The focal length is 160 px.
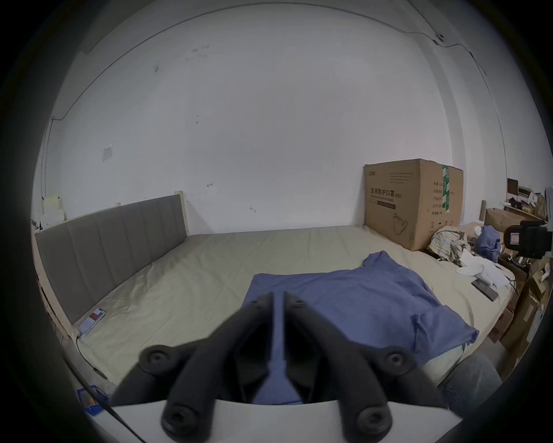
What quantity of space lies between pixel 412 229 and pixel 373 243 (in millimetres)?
250

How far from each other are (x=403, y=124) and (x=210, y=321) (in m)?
1.904

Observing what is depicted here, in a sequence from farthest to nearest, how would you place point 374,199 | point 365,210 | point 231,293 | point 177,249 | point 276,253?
point 365,210, point 374,199, point 177,249, point 276,253, point 231,293

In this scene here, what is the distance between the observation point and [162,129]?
106.9 centimetres

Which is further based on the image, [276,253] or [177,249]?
[177,249]

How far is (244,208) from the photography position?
1.250 metres

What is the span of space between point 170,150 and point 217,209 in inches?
27.33

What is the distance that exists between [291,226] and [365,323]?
97.7cm

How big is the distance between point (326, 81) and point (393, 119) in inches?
26.70

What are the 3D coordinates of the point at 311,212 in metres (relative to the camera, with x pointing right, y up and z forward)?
(0.271, 0.078, 1.255)

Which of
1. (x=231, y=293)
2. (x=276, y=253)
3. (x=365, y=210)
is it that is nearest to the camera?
(x=231, y=293)

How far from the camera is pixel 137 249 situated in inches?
25.95

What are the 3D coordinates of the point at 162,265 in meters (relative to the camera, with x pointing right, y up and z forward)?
(-0.614, -0.234, 0.716)

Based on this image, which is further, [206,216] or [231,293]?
[206,216]

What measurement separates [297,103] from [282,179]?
62.2cm

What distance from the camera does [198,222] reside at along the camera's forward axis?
1271 millimetres

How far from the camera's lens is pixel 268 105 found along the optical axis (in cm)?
104.6

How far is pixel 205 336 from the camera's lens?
33.1 cm

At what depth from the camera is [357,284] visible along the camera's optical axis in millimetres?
510

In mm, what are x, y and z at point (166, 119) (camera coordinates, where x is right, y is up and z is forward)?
(-983, 917, 1046)

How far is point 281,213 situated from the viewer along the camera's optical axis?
125.7cm

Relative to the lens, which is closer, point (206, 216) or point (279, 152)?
point (279, 152)

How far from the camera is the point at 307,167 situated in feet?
3.850
